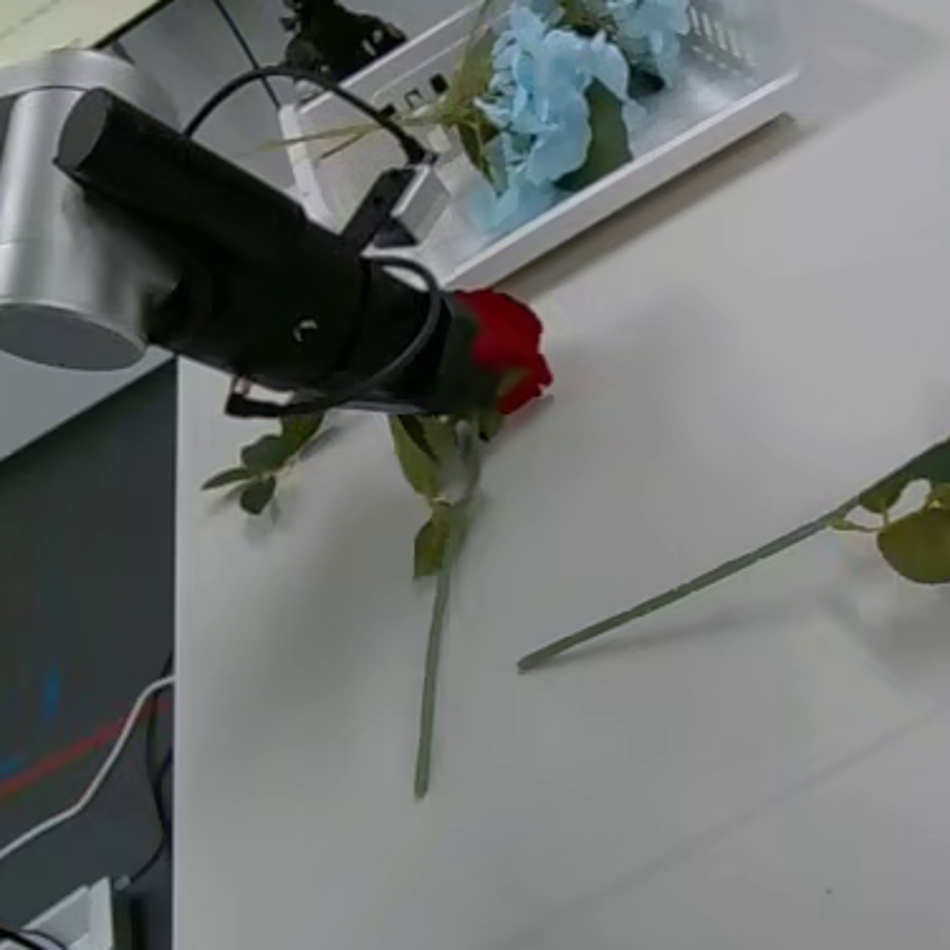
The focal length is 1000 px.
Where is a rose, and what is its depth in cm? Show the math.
Pixel: (511, 339)
Endpoints: (495, 292), (523, 405)
Span in the image = sqrt((523 - 495)**2 + (405 - 292)**2) = 116 px
Actual span ~ 7.1 cm
Distance from the camera = focal length * actual span / span in the image = 1000 * 7.1 / 116 = 61.2 cm
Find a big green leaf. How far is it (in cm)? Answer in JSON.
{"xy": [923, 549], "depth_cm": 38.9}
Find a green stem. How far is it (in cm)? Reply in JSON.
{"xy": [461, 514], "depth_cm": 58.5}
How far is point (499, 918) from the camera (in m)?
0.410
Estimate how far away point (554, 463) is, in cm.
58.3
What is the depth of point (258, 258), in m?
0.441
